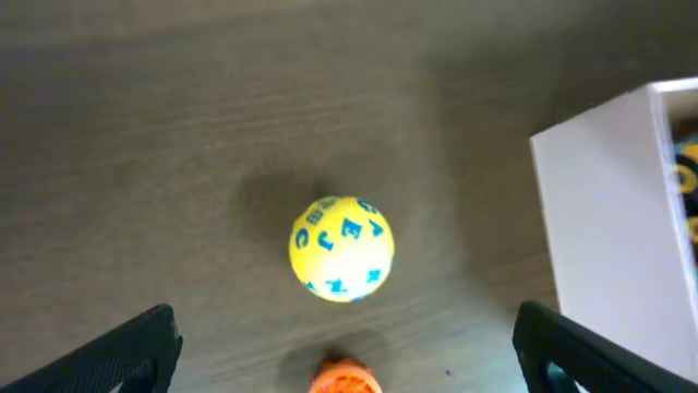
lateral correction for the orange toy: left by 0.3 cm
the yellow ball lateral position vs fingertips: left by 0.5 cm
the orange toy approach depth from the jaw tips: 8.5 cm
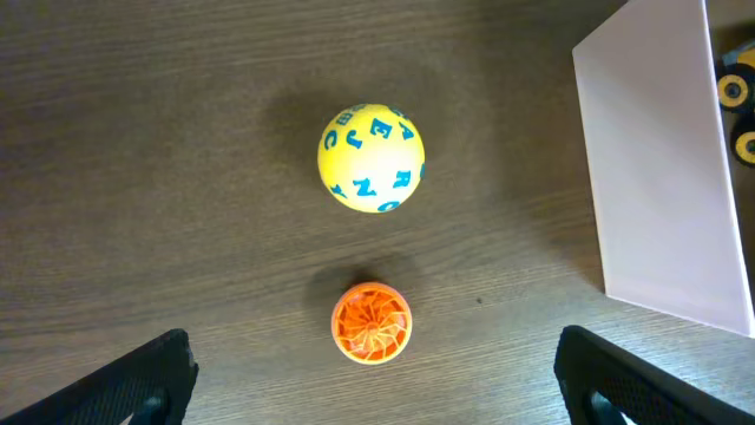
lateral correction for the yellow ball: left by 0.4 cm
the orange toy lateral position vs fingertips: left by 0.4 cm
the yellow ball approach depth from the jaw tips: 13.3 cm
